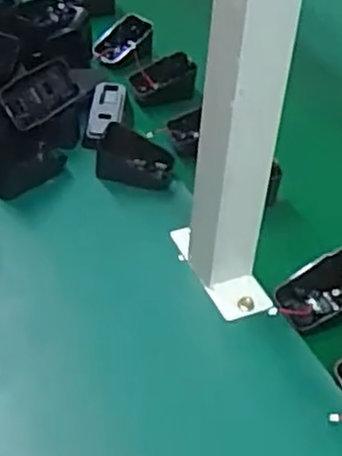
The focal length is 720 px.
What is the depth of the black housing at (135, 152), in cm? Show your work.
Edge pixels: (96, 148), (174, 166)
Physical size ≈ 7.2 cm
Size in pixels = √((174 - 96)² + (166 - 148)²) = 80 px
Distance from the camera = focal length × physical size / size in pixels = 720 × 7.2 / 80 = 64.8 cm
